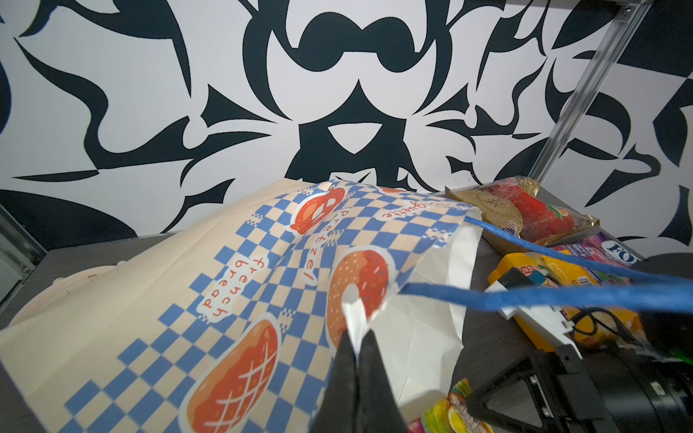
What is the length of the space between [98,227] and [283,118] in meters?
0.390

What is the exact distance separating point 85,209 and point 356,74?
527mm

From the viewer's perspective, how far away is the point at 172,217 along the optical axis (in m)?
0.476

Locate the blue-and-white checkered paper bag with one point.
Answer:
[262,255]

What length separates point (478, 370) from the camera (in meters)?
0.326

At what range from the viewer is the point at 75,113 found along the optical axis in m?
0.348

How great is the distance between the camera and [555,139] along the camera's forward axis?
687 mm

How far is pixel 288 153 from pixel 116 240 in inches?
14.37

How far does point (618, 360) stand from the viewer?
0.665 feet

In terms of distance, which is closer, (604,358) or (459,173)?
(604,358)

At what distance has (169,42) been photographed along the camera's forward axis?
1.108ft

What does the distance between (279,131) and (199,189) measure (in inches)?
7.41

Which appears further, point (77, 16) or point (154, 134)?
point (154, 134)

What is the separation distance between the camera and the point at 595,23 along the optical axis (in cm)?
53.4

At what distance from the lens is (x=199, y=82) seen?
37.5cm

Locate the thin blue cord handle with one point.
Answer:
[524,296]

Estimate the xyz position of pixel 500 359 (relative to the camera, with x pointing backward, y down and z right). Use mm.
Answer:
(-339, 200, 203)

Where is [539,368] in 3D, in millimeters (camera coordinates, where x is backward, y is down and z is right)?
(-215, 135, 164)

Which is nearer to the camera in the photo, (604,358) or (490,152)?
(604,358)
